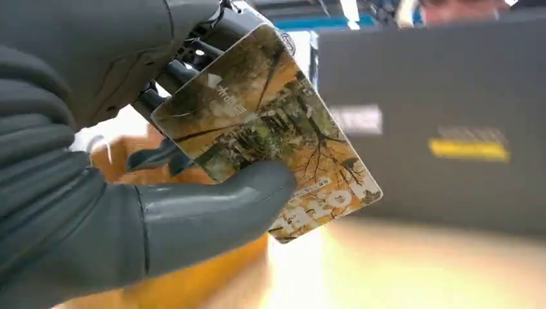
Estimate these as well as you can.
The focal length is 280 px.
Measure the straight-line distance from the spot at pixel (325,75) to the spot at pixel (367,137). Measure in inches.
3.6 inches.
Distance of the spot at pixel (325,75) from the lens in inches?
13.2 inches.
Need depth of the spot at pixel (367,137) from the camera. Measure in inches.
13.4 inches.
